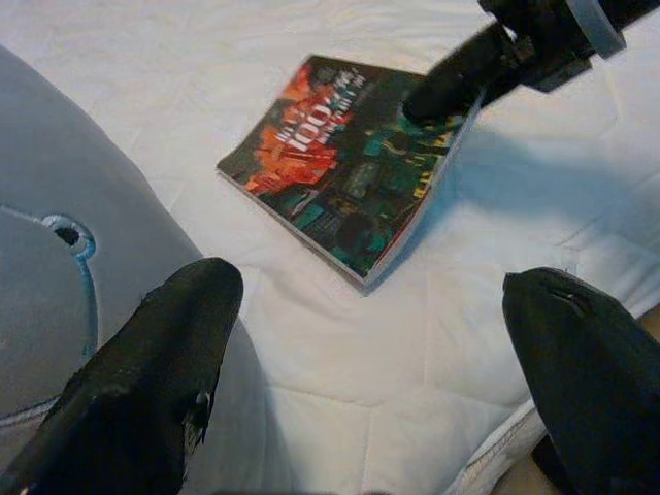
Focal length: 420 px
Operator: What distance is the book at (x=347, y=164) from the camera at, in centimeters? Format: JSON
Robot: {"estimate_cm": 33.1}
Operator: So how far is pixel (x=203, y=312) from the book at (x=347, y=164), in centimeters? Format: JSON
Robot: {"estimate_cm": 26.4}
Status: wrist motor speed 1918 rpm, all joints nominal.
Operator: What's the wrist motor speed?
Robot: The wrist motor speed is 1918 rpm.
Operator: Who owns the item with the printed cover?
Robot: Can't tell from the photo.
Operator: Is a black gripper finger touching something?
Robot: Yes, it is.
Operator: Is the distance from the camera to pixel (x=492, y=38) greater than the distance to pixel (x=245, y=459)? Format: JSON
Robot: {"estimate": true}
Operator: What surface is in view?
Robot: It's a white, quilted fabric surface, like a mattress or bedspread.
Operator: Looking at this photo, what's the depth of pixel (x=404, y=410), in centimeters? Format: JSON
Robot: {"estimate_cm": 26.4}
